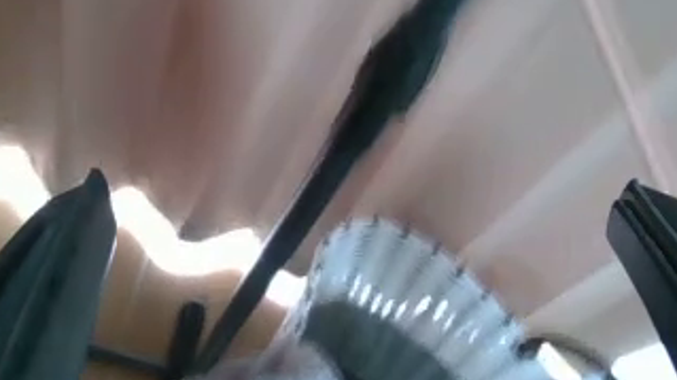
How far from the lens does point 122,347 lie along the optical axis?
0.94 meters

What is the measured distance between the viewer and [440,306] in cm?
75.7

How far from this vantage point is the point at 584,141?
0.72 metres

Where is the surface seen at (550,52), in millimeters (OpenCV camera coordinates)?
(185, -119, 617)

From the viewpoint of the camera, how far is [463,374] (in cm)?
79.1

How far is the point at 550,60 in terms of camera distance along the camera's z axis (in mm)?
628

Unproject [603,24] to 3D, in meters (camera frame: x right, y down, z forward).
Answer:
(0.220, -0.137, 0.589)

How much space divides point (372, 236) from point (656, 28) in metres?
0.32

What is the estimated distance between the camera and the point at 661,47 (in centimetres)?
60.9

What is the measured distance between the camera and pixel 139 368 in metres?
0.93

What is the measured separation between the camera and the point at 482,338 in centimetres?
73.5

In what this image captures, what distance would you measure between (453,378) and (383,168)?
0.26 meters

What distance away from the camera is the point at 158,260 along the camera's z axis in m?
1.00

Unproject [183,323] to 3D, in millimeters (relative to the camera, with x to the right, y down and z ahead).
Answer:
(-223, 193, 977)
